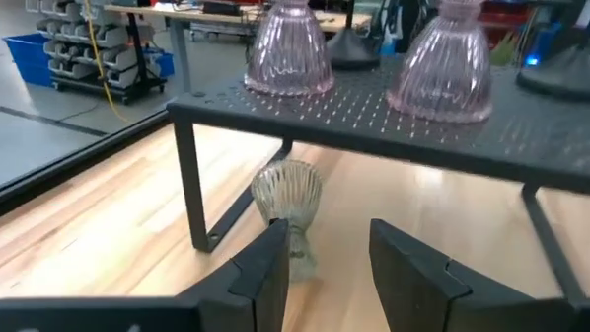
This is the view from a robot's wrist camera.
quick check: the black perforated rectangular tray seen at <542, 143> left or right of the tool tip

right

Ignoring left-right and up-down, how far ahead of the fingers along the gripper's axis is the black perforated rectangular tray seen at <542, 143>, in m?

0.078

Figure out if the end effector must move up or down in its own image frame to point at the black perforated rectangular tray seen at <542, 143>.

up

